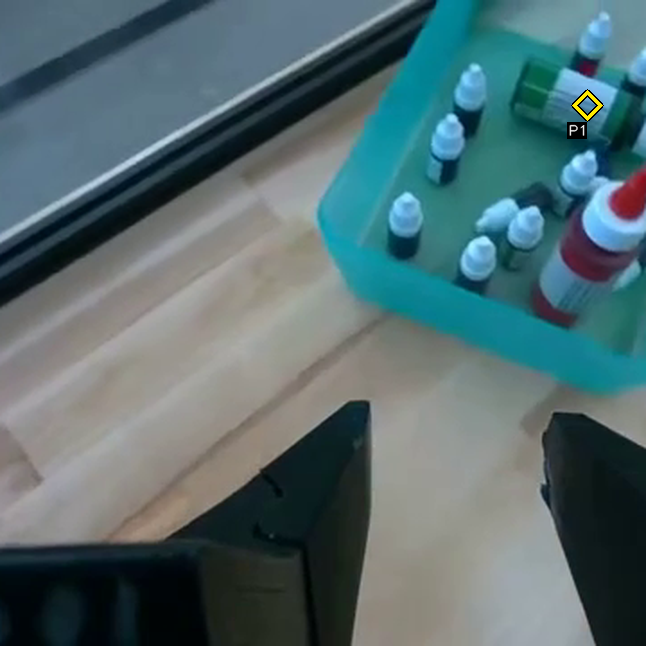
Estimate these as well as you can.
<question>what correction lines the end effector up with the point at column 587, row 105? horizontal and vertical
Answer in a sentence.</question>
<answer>For a straight-on approach to the point at column 587, row 105, shift the end effector 9.5cm to the right and 6.3cm up.</answer>
